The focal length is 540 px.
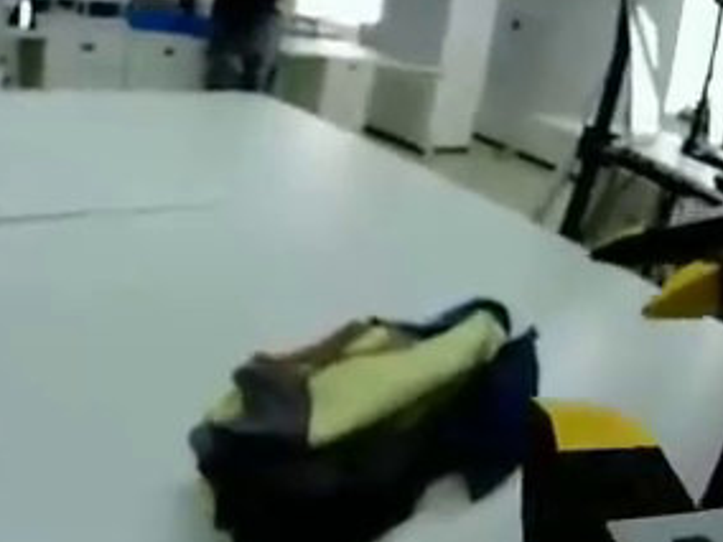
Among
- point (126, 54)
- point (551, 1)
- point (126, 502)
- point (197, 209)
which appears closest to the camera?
point (126, 502)

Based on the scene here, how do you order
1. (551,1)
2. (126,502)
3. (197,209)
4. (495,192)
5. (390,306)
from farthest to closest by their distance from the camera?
(551,1), (495,192), (197,209), (390,306), (126,502)

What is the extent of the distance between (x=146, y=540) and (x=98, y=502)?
0.110ft

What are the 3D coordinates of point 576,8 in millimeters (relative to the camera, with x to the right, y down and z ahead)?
(2056, -2194, 4186)

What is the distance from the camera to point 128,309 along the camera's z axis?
38.7 centimetres

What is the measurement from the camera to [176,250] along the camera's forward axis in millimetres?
491

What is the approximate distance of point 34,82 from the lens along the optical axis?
6.371 ft

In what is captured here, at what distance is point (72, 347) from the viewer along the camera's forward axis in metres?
0.328

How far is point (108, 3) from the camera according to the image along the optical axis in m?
4.298

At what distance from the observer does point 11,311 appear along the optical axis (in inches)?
13.29

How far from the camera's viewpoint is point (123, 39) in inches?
83.32

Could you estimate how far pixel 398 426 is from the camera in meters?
0.286

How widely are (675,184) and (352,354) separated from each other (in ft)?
2.219

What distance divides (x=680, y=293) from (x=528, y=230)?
44.9 cm

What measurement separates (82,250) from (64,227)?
51 mm

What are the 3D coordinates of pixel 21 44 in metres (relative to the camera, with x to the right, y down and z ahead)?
(-1.457, -0.969, 1.858)

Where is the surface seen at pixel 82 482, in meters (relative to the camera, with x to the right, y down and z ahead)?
(-0.136, 0.116, 0.239)

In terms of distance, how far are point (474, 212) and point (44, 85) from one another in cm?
203.5

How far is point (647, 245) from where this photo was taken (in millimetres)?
351

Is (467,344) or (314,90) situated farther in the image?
(314,90)

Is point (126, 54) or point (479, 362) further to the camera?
point (126, 54)

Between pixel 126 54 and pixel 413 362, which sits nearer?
pixel 413 362

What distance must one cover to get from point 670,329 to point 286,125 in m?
0.795
